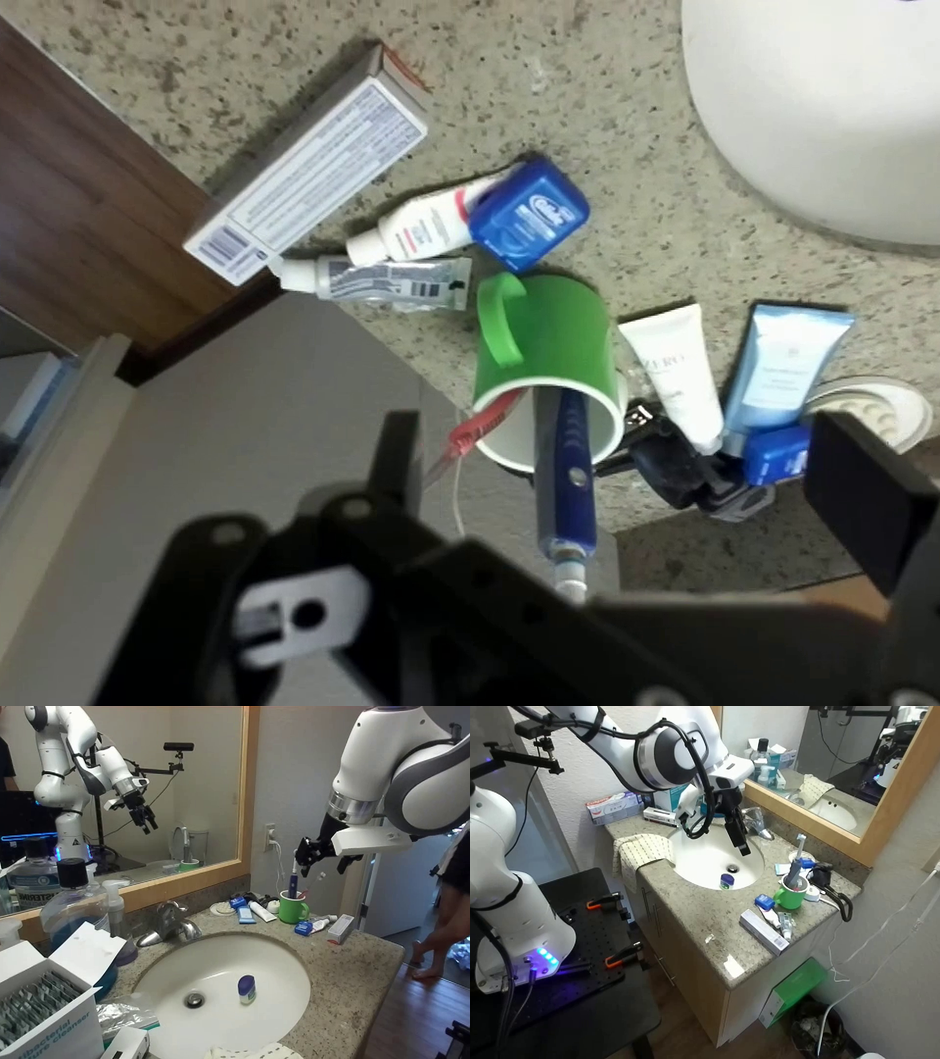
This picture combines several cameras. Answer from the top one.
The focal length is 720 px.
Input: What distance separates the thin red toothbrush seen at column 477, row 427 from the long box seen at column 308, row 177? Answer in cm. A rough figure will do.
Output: 14 cm.
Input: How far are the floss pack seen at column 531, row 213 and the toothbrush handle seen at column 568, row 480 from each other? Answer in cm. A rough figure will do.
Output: 12 cm.
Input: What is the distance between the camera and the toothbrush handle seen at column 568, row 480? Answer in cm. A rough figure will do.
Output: 30 cm.
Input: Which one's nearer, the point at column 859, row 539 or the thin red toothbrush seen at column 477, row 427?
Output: The point at column 859, row 539.
